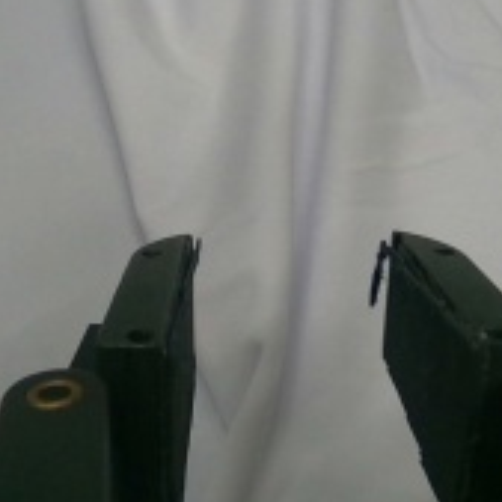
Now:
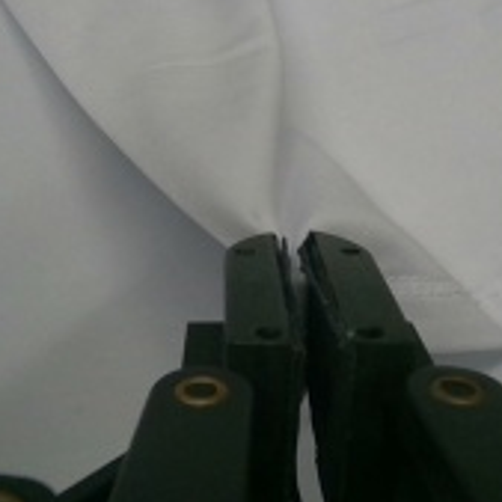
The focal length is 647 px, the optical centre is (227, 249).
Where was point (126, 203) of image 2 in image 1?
hidden
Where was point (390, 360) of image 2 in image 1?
on the gripper
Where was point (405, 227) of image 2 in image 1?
hidden
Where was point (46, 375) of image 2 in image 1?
out of view
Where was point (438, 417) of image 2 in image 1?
on the gripper
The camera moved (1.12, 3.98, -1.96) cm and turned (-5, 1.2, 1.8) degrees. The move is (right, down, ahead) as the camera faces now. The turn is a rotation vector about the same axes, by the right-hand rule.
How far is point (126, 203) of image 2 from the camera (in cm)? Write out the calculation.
In image 1: hidden, so can't triangulate
Estimated depth ≈ 16.3 cm
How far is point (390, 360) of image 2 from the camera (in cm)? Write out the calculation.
In image 1: it moves with the camera, so can't triangulate
Estimated depth ≈ 7.6 cm
